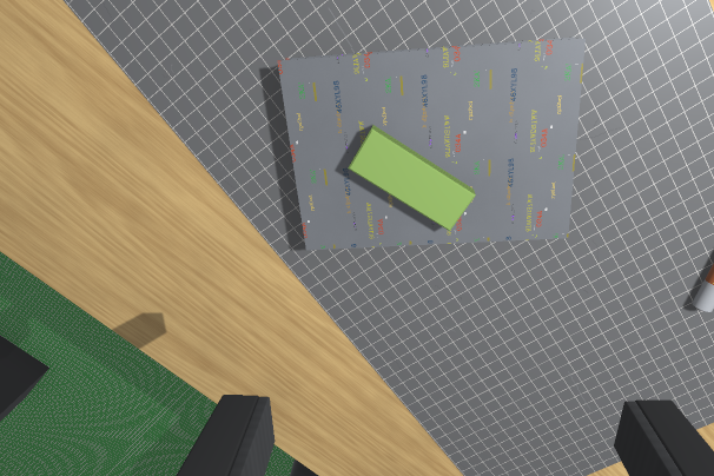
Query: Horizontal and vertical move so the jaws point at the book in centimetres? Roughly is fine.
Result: right by 2 centimetres; up by 2 centimetres
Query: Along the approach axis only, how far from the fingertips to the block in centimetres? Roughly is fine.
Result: ~24 centimetres
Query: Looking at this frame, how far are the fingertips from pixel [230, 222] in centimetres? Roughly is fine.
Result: ~32 centimetres
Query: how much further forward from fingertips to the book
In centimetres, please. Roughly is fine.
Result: ~25 centimetres
